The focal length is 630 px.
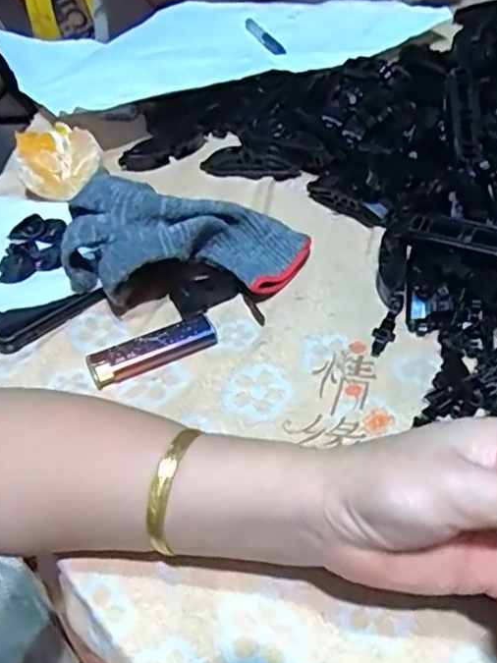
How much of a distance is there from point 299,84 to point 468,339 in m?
0.315

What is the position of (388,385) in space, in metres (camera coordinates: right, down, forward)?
(0.083, 0.032, 0.372)

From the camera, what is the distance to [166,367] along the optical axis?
38.6 centimetres

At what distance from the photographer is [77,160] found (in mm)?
491

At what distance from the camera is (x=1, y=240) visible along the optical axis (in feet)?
1.513

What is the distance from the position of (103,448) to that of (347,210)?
283mm

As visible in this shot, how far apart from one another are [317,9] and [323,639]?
0.712 metres

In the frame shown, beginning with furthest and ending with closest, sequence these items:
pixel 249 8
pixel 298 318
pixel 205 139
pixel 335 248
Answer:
pixel 249 8 > pixel 205 139 > pixel 335 248 > pixel 298 318

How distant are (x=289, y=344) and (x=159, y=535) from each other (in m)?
0.163

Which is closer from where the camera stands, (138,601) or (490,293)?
(138,601)

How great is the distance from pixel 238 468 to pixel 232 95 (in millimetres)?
427

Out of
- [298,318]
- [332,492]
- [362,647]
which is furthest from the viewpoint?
[298,318]

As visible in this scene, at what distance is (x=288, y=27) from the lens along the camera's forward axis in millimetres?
751

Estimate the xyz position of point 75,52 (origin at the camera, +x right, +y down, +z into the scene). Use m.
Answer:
(-0.194, -0.310, 0.725)

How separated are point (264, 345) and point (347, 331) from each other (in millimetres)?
55

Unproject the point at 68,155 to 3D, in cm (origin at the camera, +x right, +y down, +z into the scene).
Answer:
(-14.1, -13.7, 50.2)

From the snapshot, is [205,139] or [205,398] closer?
[205,398]

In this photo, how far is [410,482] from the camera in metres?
0.217

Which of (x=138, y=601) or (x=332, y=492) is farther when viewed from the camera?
(x=138, y=601)

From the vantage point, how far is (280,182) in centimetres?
52.0

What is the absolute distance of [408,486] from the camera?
217 millimetres

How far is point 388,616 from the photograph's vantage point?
0.914ft

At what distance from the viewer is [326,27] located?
715 millimetres
